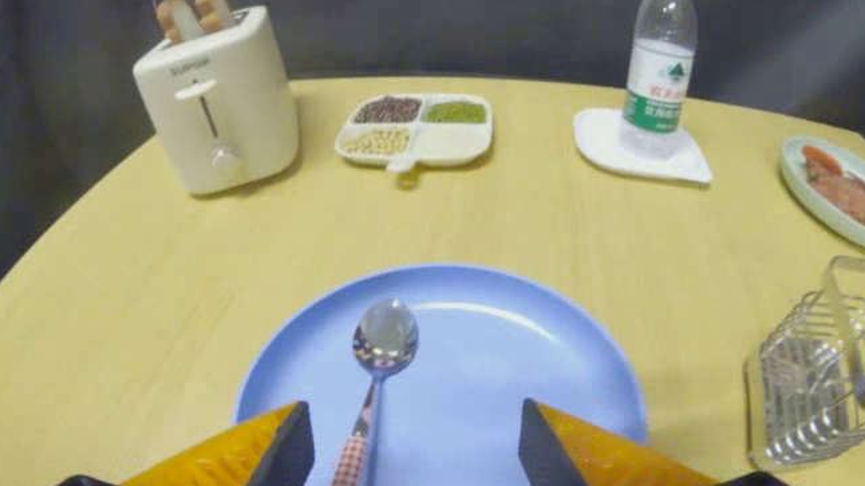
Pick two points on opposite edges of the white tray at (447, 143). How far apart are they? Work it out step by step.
Physical size ≈ 16.6 cm
Edges: (339, 133), (492, 133)
Size in pixels = 492 − 339 = 153 px
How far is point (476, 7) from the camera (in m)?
0.57
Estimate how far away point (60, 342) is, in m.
0.28
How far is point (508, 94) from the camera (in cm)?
55.4
